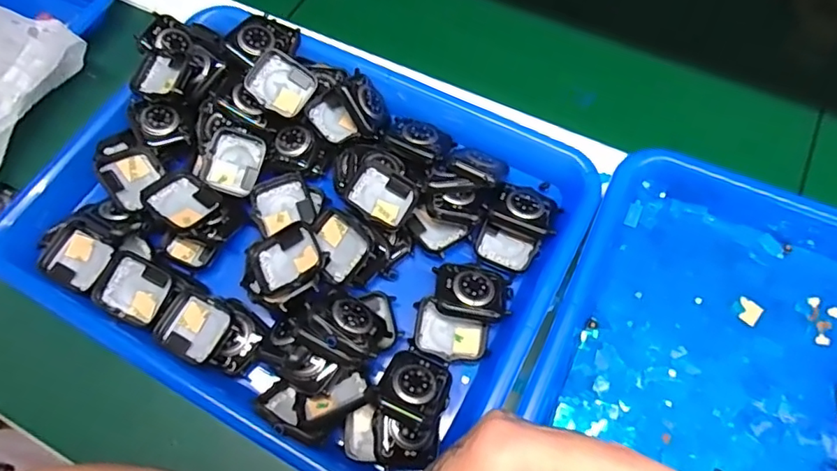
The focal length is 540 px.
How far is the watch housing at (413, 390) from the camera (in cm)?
30.4
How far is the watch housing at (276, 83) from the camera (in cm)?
37.0
